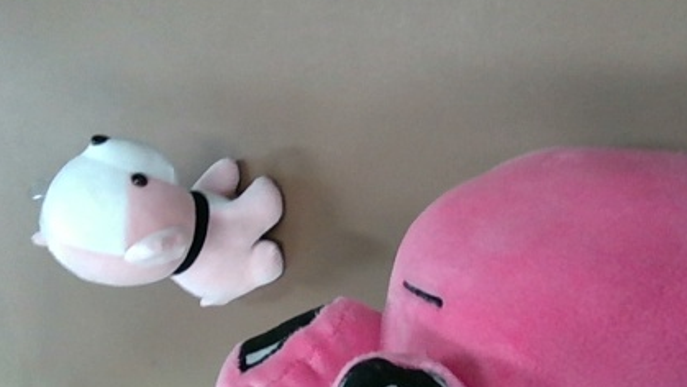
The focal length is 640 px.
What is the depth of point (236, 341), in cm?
65.0
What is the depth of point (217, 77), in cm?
56.3
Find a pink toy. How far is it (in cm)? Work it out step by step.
Location: (120, 223)
Endpoints: (47, 196), (276, 245)
Apparent size = sqrt((276 - 47)**2 + (245 - 196)**2) = 234 px
Physical size ~ 17.7 cm
Distance from the camera = focal length * physical size / apparent size = 640 * 17.7 / 234 = 48.4 cm
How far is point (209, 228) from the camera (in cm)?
50.7
